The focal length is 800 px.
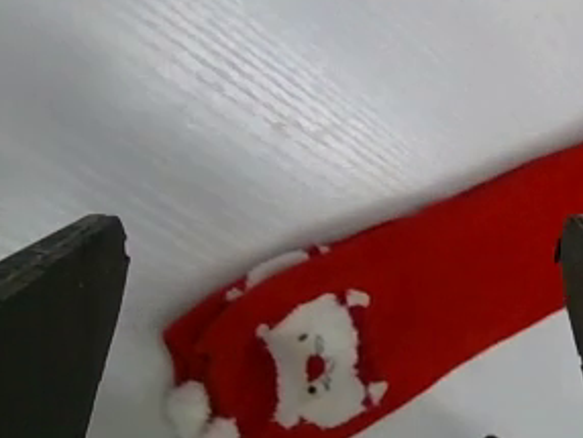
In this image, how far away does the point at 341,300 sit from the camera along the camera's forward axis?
288 millimetres

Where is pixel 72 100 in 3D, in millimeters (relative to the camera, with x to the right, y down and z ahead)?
(-64, -35, 240)

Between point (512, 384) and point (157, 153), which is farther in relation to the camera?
point (512, 384)

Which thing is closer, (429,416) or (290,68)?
(290,68)

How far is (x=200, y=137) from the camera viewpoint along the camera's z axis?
0.262 metres

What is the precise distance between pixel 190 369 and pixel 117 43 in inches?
4.24

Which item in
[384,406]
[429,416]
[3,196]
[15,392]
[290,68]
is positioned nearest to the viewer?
[15,392]

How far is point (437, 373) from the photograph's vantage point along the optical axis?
326 millimetres

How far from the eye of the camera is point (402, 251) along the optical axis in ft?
0.970

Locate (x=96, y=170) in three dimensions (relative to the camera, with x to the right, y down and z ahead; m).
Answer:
(-0.059, -0.015, 0.250)

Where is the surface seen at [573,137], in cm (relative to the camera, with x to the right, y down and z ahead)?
(12.5, -3.6, 34.0)

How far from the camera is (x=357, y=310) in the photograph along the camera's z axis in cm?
29.3

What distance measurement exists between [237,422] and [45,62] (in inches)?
5.22

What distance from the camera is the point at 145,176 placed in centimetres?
25.8

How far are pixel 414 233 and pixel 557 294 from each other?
3.60 inches

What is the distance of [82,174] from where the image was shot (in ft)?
0.815

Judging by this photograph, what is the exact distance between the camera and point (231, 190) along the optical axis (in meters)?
0.273

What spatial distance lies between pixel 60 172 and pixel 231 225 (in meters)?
0.060

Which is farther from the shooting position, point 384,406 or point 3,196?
point 384,406

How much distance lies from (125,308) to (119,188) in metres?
0.041

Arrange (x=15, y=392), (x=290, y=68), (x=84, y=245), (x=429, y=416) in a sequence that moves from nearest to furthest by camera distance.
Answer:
(x=15, y=392)
(x=84, y=245)
(x=290, y=68)
(x=429, y=416)

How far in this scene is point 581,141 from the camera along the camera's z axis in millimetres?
340

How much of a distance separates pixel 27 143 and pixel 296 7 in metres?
0.095
